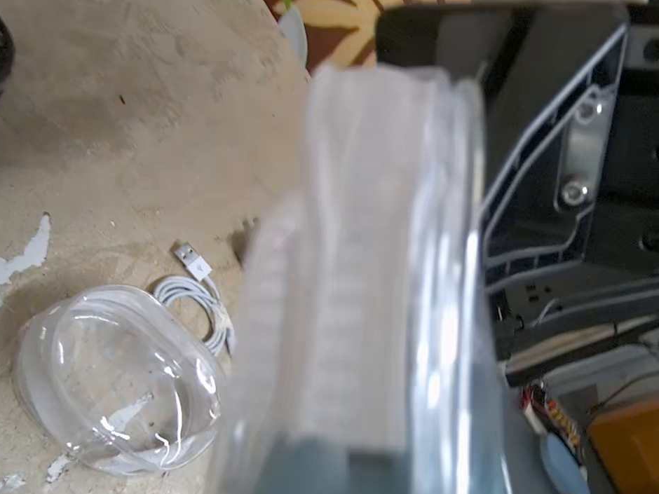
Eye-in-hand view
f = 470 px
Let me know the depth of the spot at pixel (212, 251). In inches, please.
15
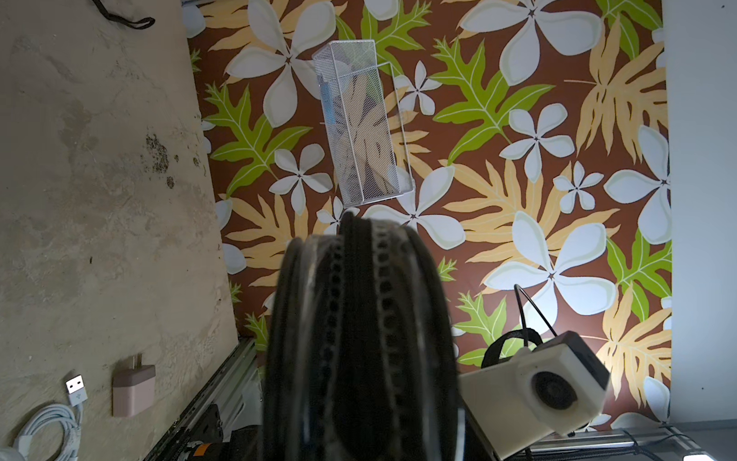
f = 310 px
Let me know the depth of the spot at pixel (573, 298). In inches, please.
28
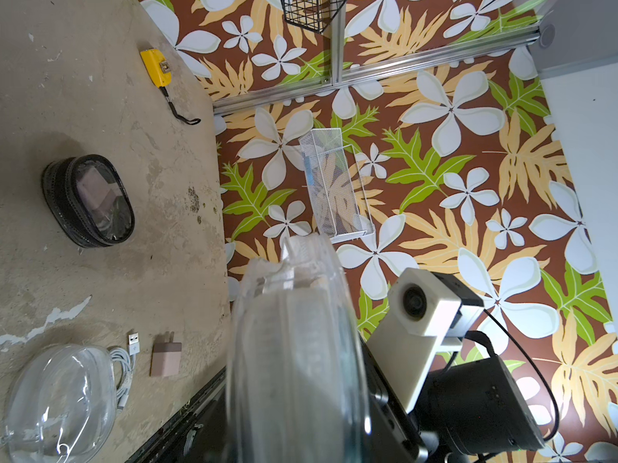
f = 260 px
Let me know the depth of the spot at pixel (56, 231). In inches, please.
11
